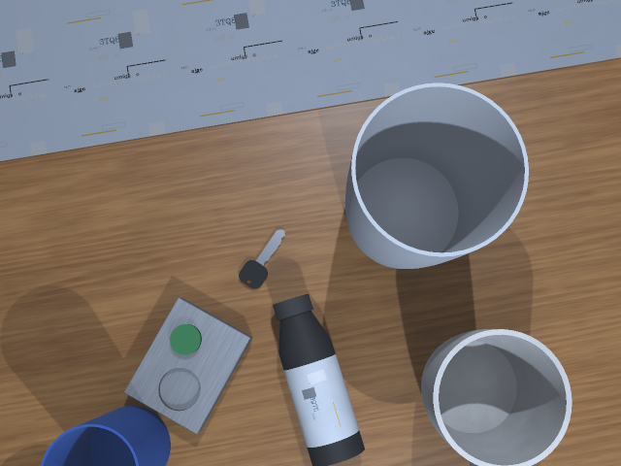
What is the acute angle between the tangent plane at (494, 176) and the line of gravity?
1 degree
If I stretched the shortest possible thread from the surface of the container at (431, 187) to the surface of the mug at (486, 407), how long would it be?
0.05 m
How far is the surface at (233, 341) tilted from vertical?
90 degrees
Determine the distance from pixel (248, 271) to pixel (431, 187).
0.17 m
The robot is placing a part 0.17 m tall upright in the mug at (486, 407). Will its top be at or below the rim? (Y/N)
N
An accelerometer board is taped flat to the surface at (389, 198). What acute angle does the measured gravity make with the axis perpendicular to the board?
0 degrees
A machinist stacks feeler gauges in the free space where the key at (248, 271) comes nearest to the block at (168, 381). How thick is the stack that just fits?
0.03 m
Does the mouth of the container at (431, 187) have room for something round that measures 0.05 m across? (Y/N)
Y
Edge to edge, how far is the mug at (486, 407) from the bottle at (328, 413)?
0.05 m
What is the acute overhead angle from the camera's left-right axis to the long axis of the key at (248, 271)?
56 degrees
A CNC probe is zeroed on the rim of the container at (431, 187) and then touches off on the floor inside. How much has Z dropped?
0.16 m
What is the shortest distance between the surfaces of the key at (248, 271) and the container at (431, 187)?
0.05 m
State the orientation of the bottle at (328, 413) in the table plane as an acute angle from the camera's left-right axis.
73 degrees
